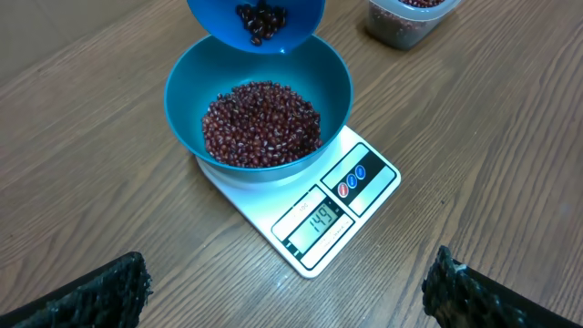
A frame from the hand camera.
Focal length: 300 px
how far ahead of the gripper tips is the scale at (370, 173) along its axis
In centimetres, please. Roughly 21.2 centimetres ahead of the tips.
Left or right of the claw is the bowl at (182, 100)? It's left for the bowl at (182, 100).
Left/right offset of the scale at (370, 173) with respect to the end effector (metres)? Close to 0.083 metres right.
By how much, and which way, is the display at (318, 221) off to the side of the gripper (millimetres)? Probably 26 millimetres right.
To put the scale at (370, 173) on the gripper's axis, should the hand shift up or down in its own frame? You'd move down.
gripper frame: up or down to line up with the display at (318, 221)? Move down.
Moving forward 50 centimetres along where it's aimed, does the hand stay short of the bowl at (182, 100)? No.
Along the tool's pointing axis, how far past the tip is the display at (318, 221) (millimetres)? The display at (318, 221) is 170 millimetres ahead.
